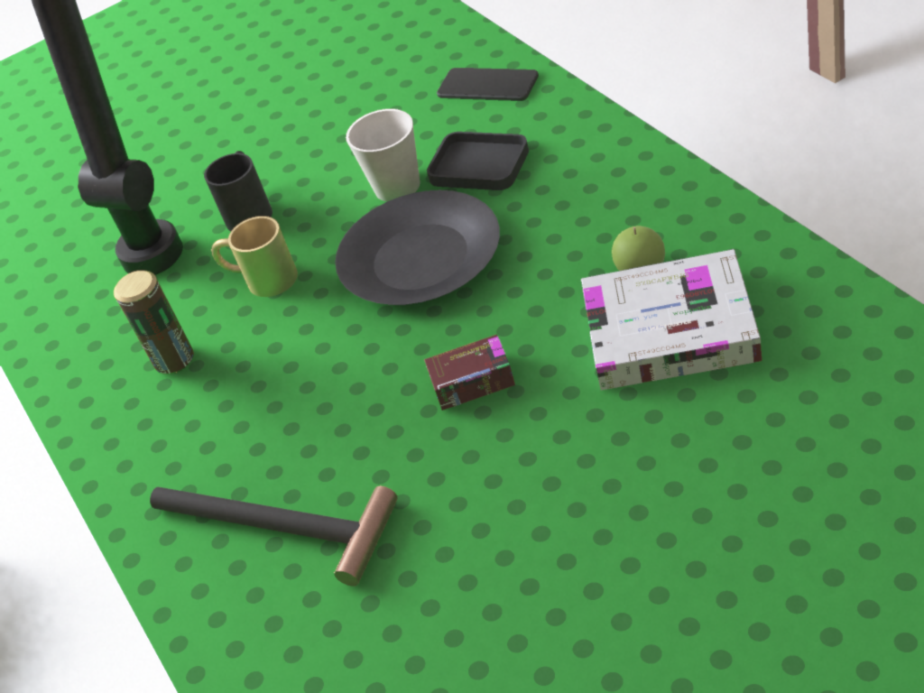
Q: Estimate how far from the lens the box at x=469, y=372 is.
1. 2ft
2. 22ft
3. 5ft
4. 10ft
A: 3.
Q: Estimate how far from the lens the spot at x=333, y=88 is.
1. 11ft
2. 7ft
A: 2.
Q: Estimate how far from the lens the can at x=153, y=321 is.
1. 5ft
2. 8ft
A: 1.
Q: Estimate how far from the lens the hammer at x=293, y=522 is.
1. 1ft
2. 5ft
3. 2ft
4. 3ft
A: 2.
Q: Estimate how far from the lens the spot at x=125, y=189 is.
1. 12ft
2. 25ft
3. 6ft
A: 3.
